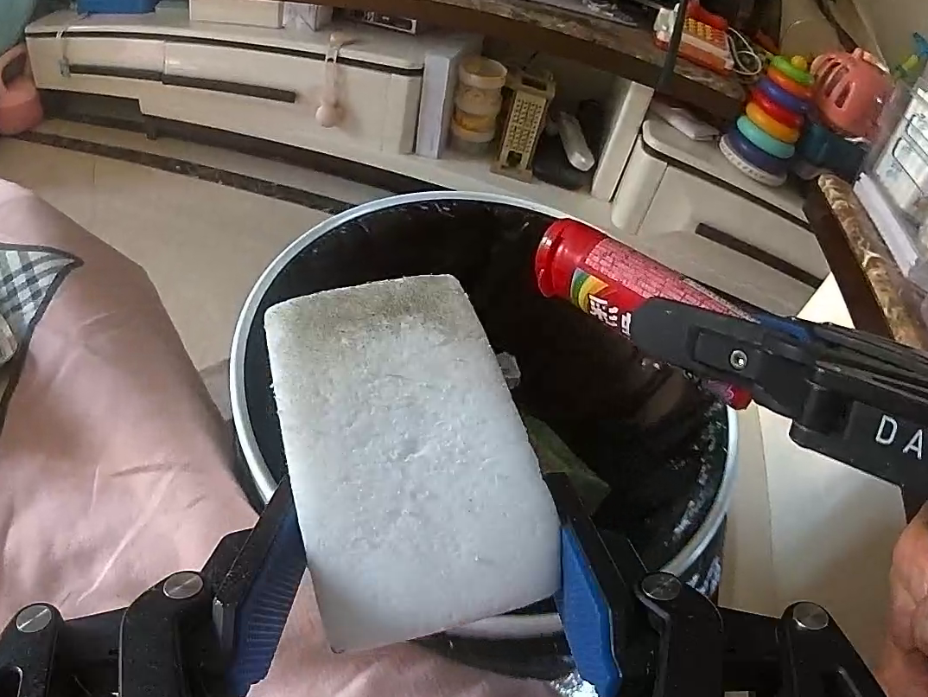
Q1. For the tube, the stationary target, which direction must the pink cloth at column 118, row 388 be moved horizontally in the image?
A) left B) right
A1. B) right

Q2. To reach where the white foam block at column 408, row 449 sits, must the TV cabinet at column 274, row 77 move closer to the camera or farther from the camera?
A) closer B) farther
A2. A) closer

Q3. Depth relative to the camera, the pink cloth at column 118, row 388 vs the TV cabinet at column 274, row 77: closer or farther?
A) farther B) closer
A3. B) closer

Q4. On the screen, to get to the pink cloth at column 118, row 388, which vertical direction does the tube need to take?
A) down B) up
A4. A) down

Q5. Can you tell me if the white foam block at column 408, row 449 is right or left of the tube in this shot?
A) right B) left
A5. B) left

